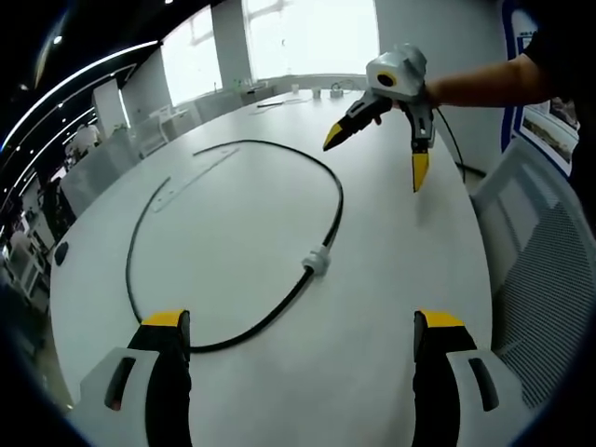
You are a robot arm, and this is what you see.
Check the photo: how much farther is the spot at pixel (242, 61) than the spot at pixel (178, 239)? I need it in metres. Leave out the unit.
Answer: 1.828
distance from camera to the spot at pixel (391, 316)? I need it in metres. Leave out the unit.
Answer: 0.164
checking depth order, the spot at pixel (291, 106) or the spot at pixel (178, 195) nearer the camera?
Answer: spot at pixel (178, 195)
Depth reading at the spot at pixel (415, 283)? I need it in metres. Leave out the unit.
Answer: 0.184
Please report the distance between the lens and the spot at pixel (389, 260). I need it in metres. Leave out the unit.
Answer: 0.211
